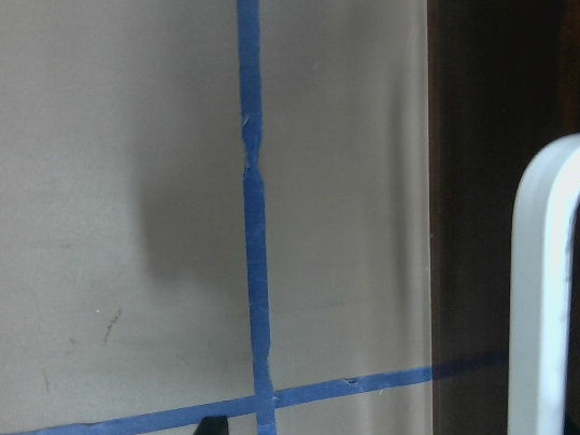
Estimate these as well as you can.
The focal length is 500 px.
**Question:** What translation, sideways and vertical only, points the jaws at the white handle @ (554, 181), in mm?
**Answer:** right 43mm / up 77mm

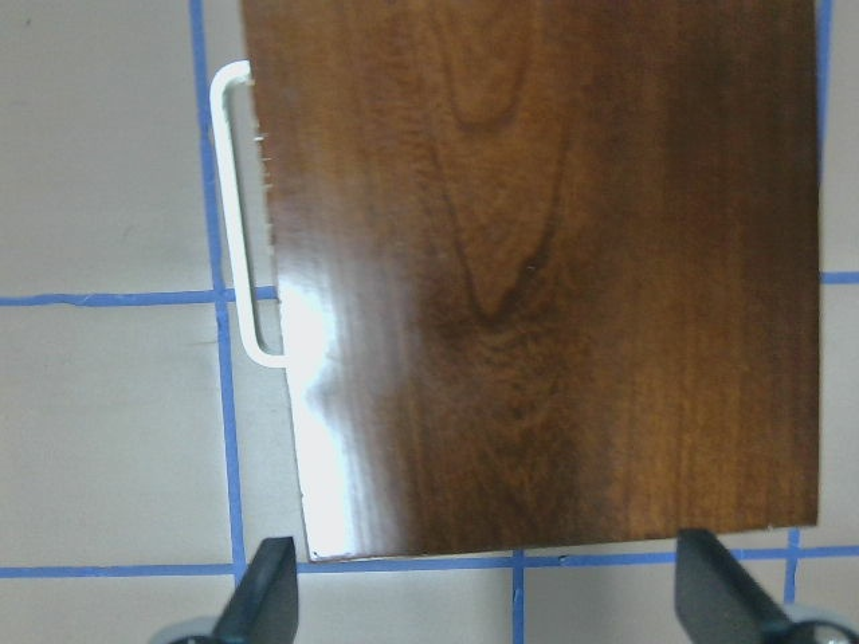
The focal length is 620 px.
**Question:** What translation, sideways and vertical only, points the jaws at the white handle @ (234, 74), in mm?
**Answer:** left 129mm / up 179mm

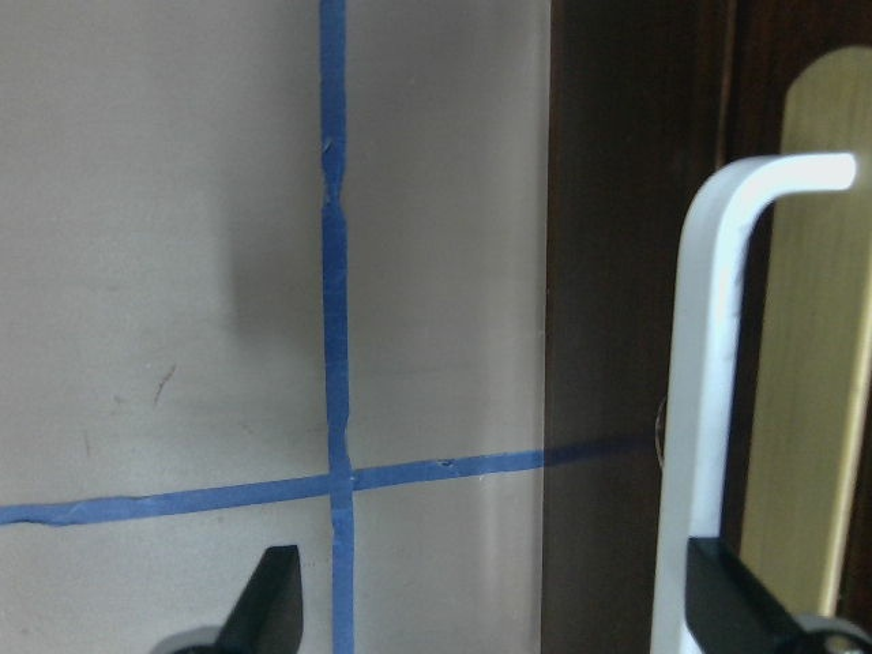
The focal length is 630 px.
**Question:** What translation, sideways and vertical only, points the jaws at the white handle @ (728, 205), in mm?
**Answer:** right 50mm / up 86mm

